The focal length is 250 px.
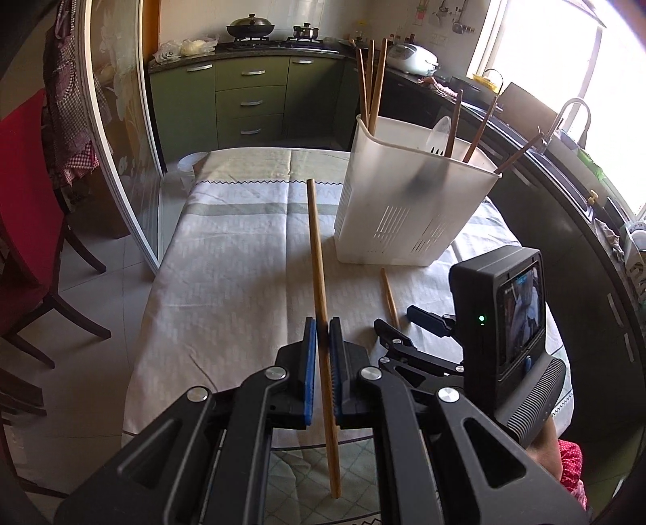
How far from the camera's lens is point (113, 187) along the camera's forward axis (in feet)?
1.78

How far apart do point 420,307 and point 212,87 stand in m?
1.59

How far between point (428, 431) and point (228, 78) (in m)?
1.68

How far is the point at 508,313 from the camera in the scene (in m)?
0.10

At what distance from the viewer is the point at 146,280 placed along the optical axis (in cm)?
96.1

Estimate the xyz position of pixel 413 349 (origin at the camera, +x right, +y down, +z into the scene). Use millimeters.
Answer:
(73, 67, 178)

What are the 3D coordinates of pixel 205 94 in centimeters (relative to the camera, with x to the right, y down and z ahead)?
(-69.9, -103.4, 112.5)

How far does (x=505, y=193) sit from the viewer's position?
2.421 ft

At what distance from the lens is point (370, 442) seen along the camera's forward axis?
0.583 feet

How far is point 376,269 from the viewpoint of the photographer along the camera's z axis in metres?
0.29

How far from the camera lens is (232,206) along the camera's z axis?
320 mm

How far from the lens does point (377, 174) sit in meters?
0.18

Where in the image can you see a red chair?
[28, 226]

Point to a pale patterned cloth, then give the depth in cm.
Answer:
(234, 275), 25.9 cm

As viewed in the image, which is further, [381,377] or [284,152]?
[284,152]

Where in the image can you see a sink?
[560, 176]

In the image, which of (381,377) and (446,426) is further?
(381,377)

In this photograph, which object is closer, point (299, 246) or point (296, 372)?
point (296, 372)

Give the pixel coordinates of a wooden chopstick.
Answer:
(317,259)

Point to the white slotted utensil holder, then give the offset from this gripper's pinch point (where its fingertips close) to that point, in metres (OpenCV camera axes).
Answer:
(408, 210), offset (0.082, -0.085, 0.088)

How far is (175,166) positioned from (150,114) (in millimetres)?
460

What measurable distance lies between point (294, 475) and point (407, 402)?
0.17 m
